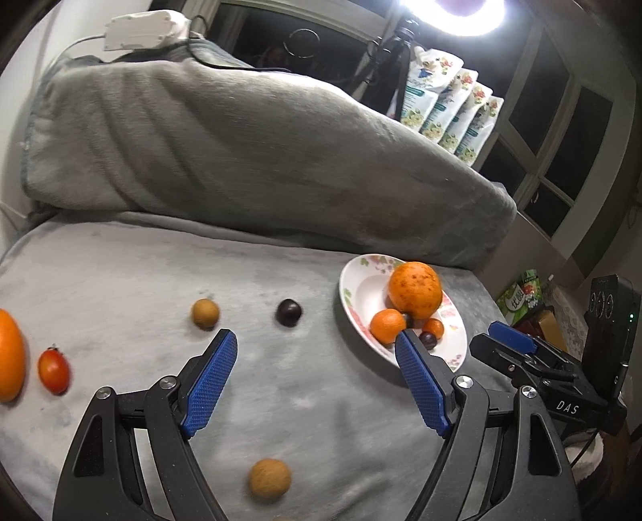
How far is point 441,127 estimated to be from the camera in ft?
1.384

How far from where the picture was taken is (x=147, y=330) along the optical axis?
0.166 m

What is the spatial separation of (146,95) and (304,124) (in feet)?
0.551

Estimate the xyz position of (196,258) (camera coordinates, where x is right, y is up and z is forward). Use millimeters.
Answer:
(-129, 9, 245)

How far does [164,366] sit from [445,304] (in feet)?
1.095

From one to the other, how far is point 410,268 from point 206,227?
25.0 centimetres

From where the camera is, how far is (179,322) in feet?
0.609

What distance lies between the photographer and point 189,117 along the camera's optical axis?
18.3cm

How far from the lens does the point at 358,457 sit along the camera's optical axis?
0.486 ft

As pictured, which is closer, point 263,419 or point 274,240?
point 263,419

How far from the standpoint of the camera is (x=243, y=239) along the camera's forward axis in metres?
0.296

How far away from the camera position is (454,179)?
1.017ft

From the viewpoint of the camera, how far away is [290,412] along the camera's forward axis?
0.166 meters

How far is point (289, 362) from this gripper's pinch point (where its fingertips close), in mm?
87

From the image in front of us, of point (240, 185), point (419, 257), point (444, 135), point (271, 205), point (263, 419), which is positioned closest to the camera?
point (263, 419)

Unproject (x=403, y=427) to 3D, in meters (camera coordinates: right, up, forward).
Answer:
(0.080, -0.146, 0.179)

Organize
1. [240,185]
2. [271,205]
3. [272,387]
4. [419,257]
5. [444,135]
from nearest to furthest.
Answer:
[272,387], [240,185], [271,205], [419,257], [444,135]

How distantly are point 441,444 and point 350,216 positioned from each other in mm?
283

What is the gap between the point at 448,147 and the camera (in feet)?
1.523

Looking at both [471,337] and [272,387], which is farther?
[471,337]

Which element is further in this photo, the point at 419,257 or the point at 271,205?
the point at 419,257

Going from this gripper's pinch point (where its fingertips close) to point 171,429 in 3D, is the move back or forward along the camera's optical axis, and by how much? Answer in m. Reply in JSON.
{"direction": "back", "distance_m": 0.079}

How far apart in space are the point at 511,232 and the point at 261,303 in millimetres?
580

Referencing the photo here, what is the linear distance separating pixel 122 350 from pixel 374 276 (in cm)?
28.8

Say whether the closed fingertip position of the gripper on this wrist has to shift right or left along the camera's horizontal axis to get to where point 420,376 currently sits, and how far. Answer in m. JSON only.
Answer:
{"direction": "right", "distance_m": 0.042}

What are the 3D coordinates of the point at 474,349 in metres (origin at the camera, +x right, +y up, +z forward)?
(0.114, -0.060, 0.143)

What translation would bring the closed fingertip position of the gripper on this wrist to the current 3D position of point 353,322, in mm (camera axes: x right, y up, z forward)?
(34, -16, 86)
